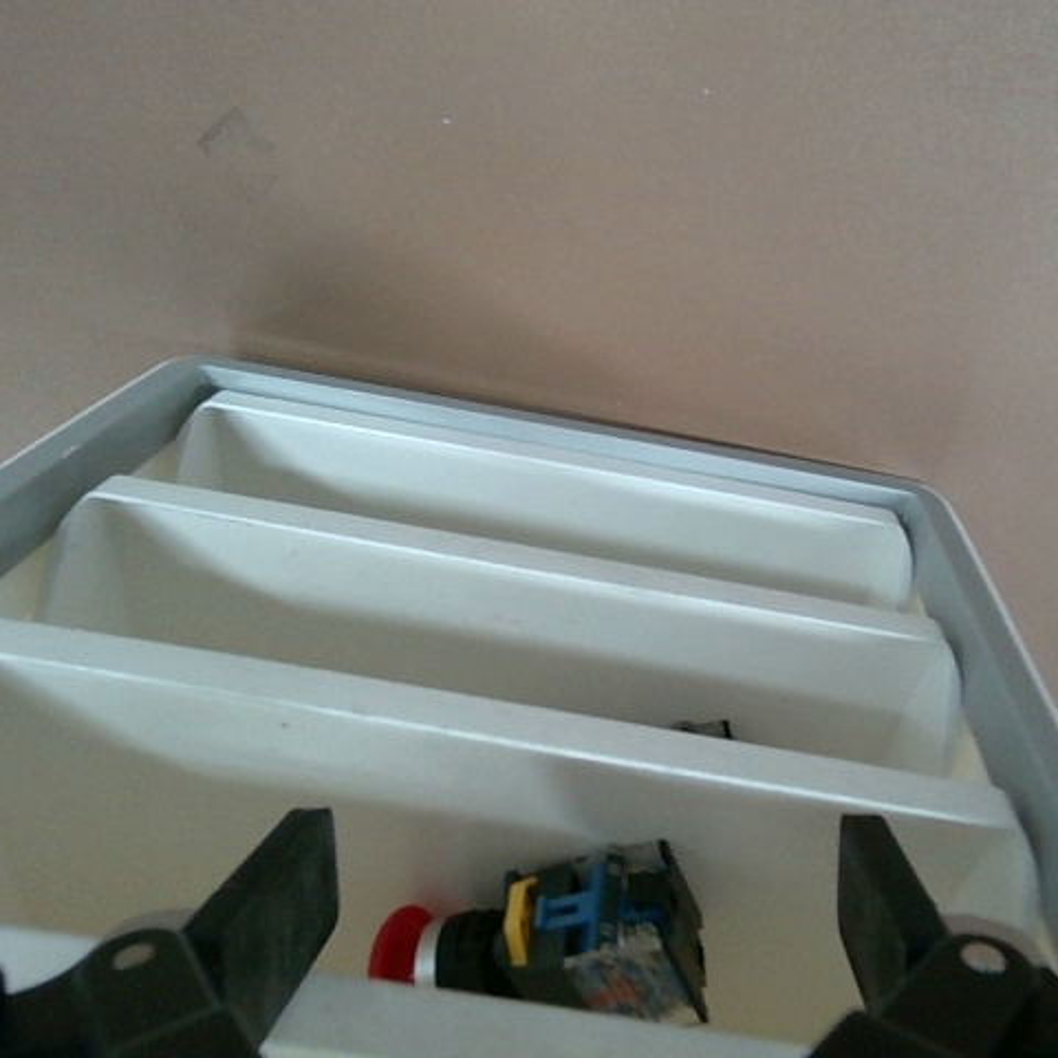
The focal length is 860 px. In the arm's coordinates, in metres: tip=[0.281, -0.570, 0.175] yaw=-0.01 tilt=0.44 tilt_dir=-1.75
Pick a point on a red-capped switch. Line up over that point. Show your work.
Red-capped switch: pixel (558, 948)
Going straight down, the gripper lands at: (602, 764)
Gap right in the image ≈ -0.010 m
Gap up in the image ≈ -0.038 m
Image right, in the arm's axes = (cos(yaw), sin(yaw)) = (cos(-0.01), sin(-0.01)) = (1.000, -0.010)
Image up, in the arm's axes = (-sin(yaw), cos(yaw)) = (0.010, 1.000)
Move = gap right × image right + gap up × image up = -0.010 × (1.000, -0.010) + (-0.038) × (0.010, 1.000) = (-0.010, -0.038) m
New position = tip + move = (0.281, -0.570) + (-0.010, -0.038) = (0.271, -0.608) m
Distance to move = √((-0.010)² + (-0.038)²) = 0.039 m
Already lined up (within 0.02 m)? 0.039 ≥ 0.02, so no
